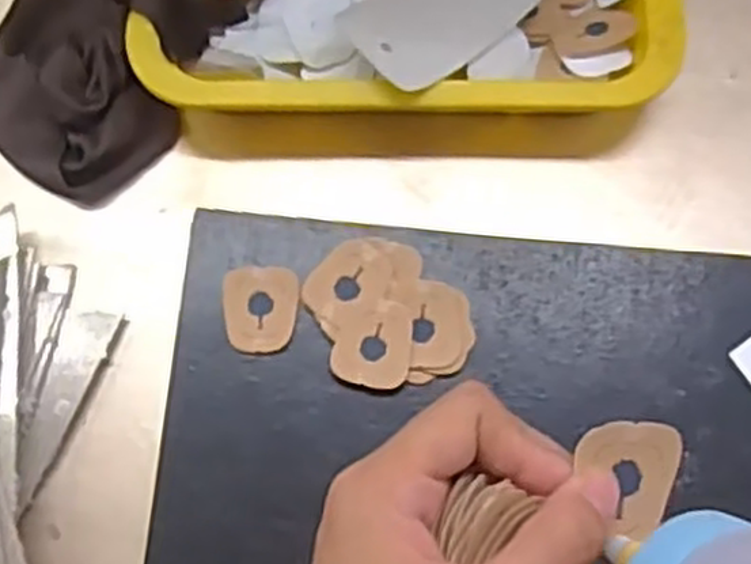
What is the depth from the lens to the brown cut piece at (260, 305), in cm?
43.1
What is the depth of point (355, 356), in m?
0.422
